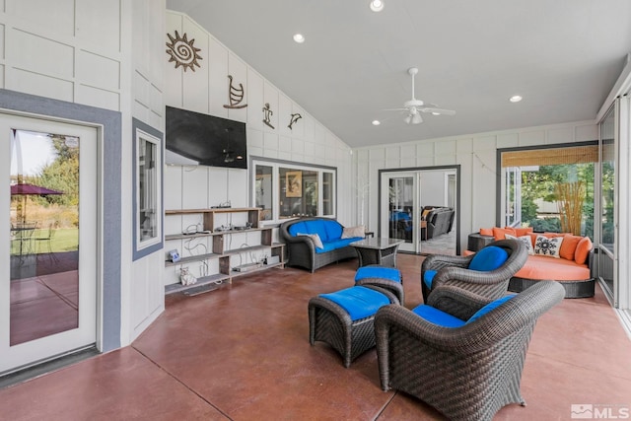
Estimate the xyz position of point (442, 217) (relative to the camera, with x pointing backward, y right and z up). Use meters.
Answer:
(-9.94, 4.12, -0.22)

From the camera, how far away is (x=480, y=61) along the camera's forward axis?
14.7ft

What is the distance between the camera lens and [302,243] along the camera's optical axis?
6020mm

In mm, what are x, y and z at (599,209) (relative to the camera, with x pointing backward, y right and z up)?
(-5043, 4694, 16)

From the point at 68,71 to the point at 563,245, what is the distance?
6.77m

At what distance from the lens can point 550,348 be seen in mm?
2865

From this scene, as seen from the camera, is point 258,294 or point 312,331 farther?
point 258,294

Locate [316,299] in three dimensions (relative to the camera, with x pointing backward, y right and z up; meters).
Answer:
(-2.82, 0.01, -0.82)

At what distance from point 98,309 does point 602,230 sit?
6.72 m

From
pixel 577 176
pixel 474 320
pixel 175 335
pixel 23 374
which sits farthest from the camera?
pixel 577 176

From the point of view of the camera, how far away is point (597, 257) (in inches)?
199

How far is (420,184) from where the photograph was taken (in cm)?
779

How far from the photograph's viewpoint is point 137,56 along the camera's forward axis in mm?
3068

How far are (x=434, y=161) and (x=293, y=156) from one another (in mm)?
3403

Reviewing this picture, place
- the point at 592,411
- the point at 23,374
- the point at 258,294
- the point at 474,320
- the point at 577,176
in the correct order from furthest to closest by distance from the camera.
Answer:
1. the point at 577,176
2. the point at 258,294
3. the point at 23,374
4. the point at 592,411
5. the point at 474,320

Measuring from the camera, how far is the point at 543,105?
531 centimetres

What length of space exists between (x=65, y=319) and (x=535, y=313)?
3621 millimetres

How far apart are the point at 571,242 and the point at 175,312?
5.98 metres

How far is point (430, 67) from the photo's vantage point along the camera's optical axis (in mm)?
4805

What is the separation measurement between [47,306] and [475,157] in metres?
7.51

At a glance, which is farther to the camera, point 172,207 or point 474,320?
point 172,207

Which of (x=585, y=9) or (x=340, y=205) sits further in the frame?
(x=340, y=205)

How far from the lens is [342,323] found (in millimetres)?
2516
